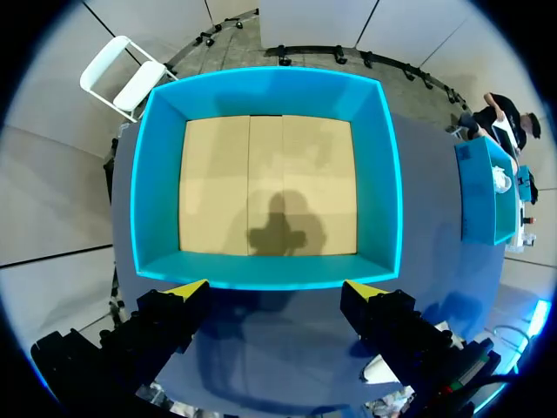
(1) Estimate the camera's range to the point at (x=305, y=318). Answer in centimeters.
Solution: ~34.3 centimetres
(2) How far would I have to move to get from the point at (x=207, y=353) to the point at (x=388, y=76) in a straight line, in centimeters?
Solution: ~222.3 centimetres
(3) Camera-wise, the shoebox at (x=261, y=91) or the point at (x=272, y=365), which is closer?
Solution: the shoebox at (x=261, y=91)
